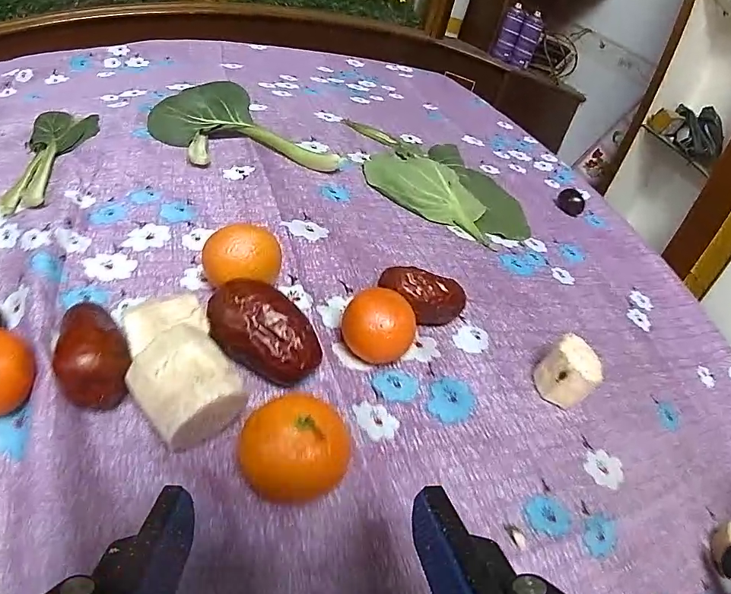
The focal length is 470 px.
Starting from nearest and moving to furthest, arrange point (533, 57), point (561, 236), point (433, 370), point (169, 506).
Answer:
1. point (169, 506)
2. point (433, 370)
3. point (561, 236)
4. point (533, 57)

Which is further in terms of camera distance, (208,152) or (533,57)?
(533,57)

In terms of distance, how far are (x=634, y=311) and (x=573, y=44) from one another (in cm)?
165.2

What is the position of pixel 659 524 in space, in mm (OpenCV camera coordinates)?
(155, 105, 182)

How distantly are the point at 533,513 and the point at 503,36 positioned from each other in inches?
62.30

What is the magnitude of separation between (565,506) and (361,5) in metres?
1.445

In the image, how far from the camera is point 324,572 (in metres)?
0.130

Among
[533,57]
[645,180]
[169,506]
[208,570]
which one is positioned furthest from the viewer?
[533,57]

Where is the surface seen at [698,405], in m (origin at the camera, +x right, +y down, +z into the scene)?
(0.242, 0.064, 0.266)

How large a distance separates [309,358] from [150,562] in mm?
112

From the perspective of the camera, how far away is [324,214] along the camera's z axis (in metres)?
0.285

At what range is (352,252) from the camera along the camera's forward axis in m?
0.262

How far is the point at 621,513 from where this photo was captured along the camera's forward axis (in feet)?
0.593

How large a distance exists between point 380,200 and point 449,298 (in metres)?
0.120

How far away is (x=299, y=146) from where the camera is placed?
0.336 m

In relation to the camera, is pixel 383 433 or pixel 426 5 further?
pixel 426 5

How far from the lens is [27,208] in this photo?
0.731 ft

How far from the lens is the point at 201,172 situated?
292mm

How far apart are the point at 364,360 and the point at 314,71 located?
48.0 cm

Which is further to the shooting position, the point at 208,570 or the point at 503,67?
the point at 503,67

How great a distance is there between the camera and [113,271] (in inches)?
8.12

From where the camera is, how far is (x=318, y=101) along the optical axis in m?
0.460

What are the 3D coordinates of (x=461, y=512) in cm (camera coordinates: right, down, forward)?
(3.8, 8.0, 16.1)
